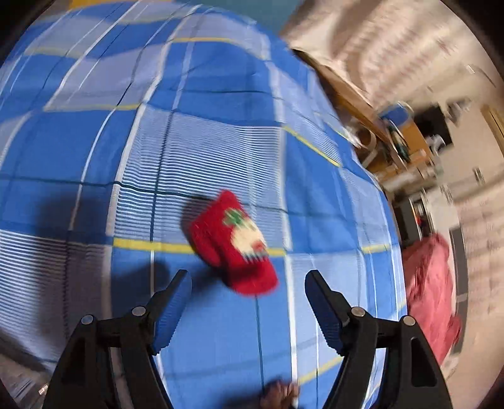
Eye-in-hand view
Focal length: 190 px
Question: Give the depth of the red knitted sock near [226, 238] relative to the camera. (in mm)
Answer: Around 147 mm

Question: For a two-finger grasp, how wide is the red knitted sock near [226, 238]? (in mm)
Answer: Around 49 mm

